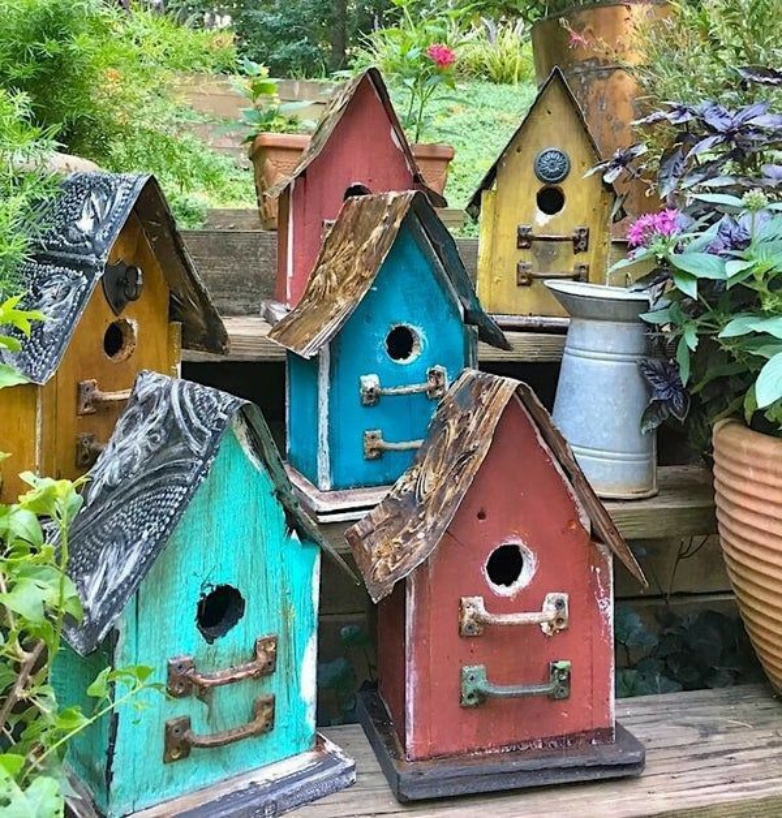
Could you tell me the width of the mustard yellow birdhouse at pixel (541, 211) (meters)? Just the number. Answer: 0.19
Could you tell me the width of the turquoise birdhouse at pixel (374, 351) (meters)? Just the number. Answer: 0.22
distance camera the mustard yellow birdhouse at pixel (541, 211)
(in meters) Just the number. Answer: 2.05
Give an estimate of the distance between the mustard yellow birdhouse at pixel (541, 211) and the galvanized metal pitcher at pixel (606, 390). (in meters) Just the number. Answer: 0.33
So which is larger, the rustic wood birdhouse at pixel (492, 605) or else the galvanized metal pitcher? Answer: rustic wood birdhouse
